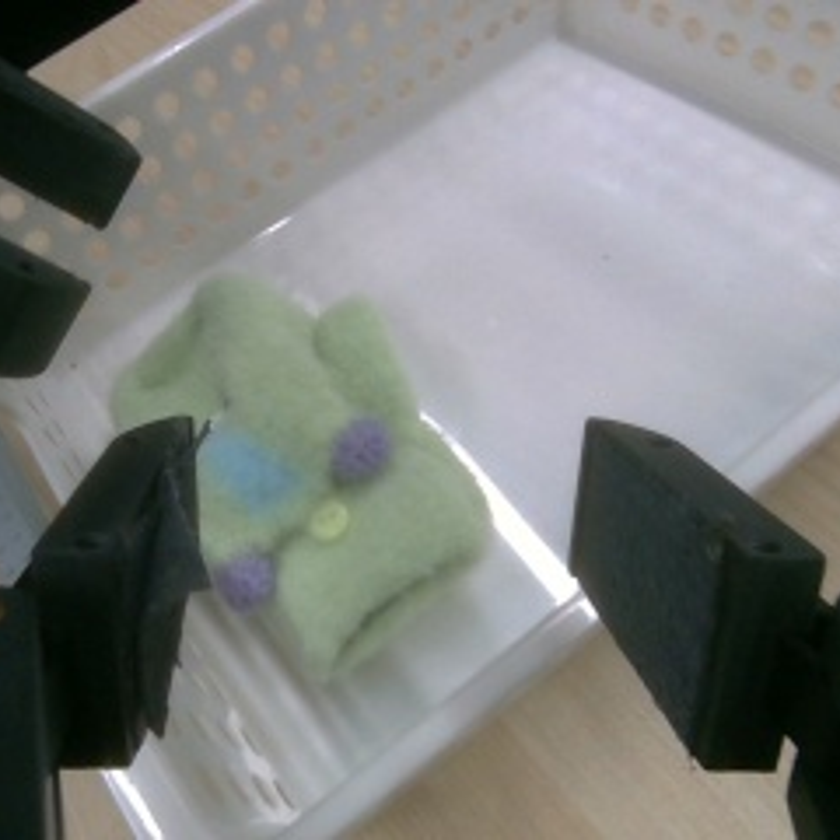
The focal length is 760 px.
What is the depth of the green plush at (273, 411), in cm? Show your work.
Actual size ≈ 10.7 cm
Edge pixels: (201, 292), (402, 624)
Apparent size = √((402 - 201)² + (624 - 292)²) = 388 px
Distance from the camera = focal length × actual size / apparent size = 760 × 10.7 / 388 = 21.0 cm
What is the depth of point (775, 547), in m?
0.07
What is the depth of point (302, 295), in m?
0.29
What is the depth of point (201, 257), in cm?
29.8
